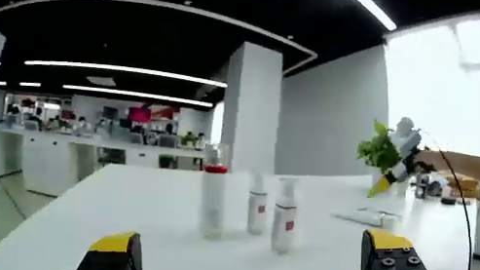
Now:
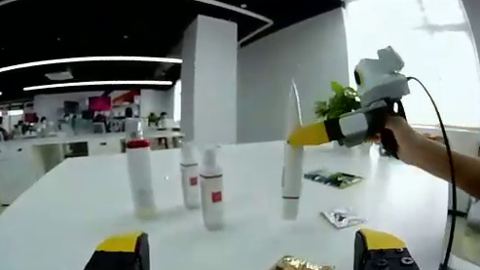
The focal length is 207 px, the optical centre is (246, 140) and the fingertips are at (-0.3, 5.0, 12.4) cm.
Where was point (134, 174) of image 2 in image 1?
[209, 196]
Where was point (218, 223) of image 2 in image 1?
[287, 248]
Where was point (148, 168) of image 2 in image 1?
[223, 192]
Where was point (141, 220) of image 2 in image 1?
[206, 239]
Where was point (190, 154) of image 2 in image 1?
[261, 184]
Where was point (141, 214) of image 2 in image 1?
[207, 234]
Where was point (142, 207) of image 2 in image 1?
[210, 226]
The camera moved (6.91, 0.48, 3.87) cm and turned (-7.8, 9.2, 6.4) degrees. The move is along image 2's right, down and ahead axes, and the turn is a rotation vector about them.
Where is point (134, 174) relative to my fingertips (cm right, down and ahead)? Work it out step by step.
Match in image 1: (209, 196)
Lens distortion: too large to triangulate
Depth by eye ≈ 28.5 cm
Right of the camera ≈ -17.4 cm
Down from the camera ≈ 5.4 cm
Offset = (right, down, depth) − fingertips = (-17.4, 5.4, 28.5) − (-0.3, 5.0, 12.4) = (-17.1, 0.4, 16.1) cm
Would closing now pinch that exact spot? no
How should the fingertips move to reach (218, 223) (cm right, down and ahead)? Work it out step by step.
Match in image 1: (287, 248)
Lens distortion: too large to triangulate
Depth by eye ≈ 28.0 cm
Right of the camera ≈ -4.1 cm
Down from the camera ≈ 12.0 cm
Offset = (right, down, depth) − fingertips = (-4.1, 12.0, 28.0) − (-0.3, 5.0, 12.4) = (-3.8, 7.0, 15.6) cm
Would closing now pinch that exact spot? no
